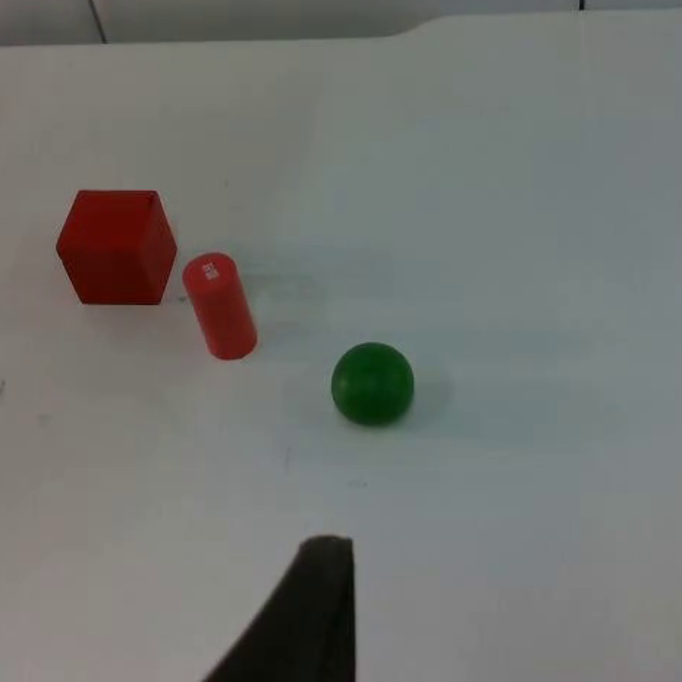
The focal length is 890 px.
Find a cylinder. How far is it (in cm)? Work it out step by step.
Pixel: (220, 305)
Edges: (197, 314), (245, 298)
Span in pixels = √((245 − 197)² + (314 − 298)²) = 51 px
Actual span ≈ 2.7 cm
Distance from the camera = focal length × actual span / span in pixels = 890 × 2.7 / 51 = 47.1 cm
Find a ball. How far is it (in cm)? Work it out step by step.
Pixel: (371, 385)
Edges: (330, 384), (414, 384)
Span in pixels = 414 − 330 = 84 px
Actual span ≈ 4.3 cm
Distance from the camera = focal length × actual span / span in pixels = 890 × 4.3 / 84 = 45.6 cm
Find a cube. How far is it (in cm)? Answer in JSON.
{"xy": [116, 245], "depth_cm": 50.5}
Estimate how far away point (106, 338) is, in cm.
52.9
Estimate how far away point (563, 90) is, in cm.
65.8
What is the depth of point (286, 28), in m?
0.752
